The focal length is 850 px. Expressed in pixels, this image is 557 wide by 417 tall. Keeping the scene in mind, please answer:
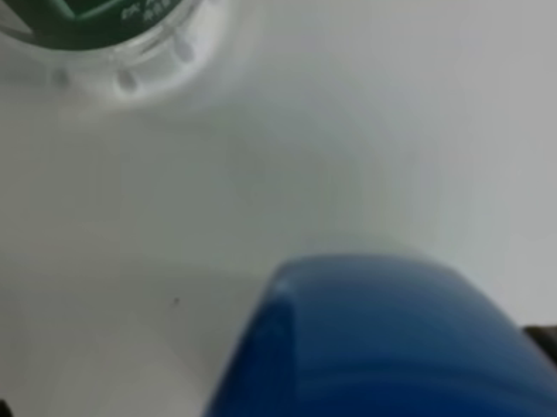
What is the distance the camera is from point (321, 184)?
0.700 feet

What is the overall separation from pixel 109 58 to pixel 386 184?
0.073m

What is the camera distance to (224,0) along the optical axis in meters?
0.224

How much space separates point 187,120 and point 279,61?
2.8 centimetres

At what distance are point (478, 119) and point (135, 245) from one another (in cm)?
9.2

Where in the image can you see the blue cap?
(413, 414)

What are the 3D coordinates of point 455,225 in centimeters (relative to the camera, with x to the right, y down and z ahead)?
(4.4, 0.4, 21.0)

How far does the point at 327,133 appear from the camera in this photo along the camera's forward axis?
21.6cm

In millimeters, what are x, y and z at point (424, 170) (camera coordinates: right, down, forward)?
(37, -10, 213)

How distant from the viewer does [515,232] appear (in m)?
0.210

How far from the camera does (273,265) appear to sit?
211mm

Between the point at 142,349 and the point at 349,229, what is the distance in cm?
5.9

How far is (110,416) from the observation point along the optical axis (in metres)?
0.204

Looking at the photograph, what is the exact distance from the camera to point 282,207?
8.38 inches

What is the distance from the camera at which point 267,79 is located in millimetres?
219
